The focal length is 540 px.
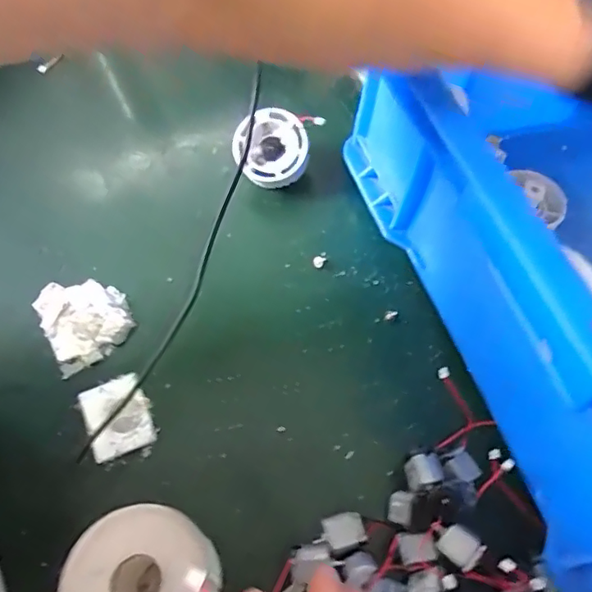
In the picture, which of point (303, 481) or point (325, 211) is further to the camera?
point (325, 211)

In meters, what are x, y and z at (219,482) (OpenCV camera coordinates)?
(-0.045, 0.109, 0.316)

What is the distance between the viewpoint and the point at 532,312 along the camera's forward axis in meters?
0.232

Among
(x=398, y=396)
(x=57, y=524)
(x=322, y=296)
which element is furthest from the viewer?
(x=322, y=296)

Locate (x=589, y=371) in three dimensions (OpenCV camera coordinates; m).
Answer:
(0.114, 0.029, 0.210)

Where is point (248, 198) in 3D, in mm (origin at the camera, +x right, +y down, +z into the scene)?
(-38, -76, 424)

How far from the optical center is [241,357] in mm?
357

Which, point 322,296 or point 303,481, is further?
point 322,296

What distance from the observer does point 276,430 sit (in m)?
0.333

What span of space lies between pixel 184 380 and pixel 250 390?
1.68 inches

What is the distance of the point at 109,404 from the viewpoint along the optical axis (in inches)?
13.09

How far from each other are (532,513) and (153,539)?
0.203 metres

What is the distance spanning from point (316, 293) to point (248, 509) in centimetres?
15.0

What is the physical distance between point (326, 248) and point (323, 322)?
59mm

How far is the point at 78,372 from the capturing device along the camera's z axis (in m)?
0.343

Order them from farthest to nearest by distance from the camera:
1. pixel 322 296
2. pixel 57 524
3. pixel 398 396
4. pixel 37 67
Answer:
1. pixel 37 67
2. pixel 322 296
3. pixel 398 396
4. pixel 57 524

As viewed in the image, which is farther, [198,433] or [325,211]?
[325,211]

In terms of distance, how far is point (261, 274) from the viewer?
39.0cm

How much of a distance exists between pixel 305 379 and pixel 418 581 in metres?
0.131

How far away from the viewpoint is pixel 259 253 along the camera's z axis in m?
0.398

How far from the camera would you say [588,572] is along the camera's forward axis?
0.261 meters

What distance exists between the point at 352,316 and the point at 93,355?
17.4 cm

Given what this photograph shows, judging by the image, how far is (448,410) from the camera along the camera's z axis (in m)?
0.336
